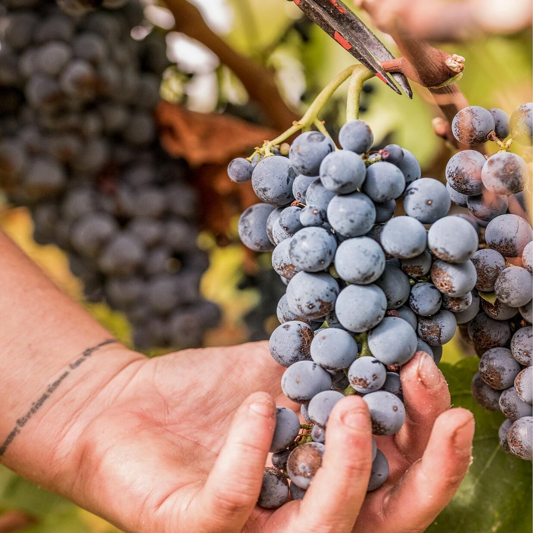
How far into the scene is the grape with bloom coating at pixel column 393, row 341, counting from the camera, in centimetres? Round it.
27
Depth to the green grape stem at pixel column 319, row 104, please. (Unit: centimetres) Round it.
29
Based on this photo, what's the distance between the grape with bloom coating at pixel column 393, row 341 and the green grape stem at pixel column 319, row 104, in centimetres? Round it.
9
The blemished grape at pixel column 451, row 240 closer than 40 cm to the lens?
yes
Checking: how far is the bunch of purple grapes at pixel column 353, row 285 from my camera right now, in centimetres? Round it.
27
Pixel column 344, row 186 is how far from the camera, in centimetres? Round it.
26
